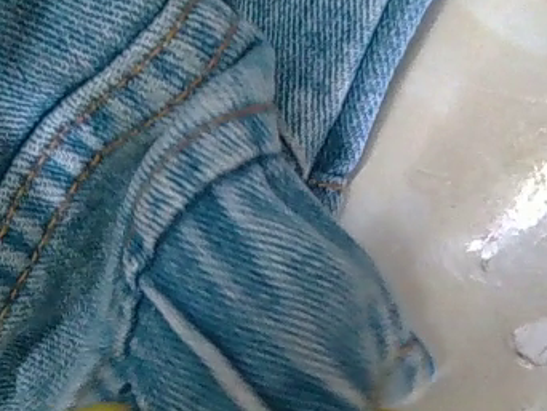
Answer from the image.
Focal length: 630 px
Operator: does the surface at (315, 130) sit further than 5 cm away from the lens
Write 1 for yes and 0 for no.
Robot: 1
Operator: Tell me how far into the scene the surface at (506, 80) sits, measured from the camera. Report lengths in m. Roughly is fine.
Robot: 0.11 m
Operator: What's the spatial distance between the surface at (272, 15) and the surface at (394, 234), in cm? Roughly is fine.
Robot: 4 cm
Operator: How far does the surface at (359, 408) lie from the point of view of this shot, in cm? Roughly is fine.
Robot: 9 cm
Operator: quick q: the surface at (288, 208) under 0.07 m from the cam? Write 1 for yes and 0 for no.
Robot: 0
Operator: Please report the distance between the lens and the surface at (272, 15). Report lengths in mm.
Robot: 115 mm
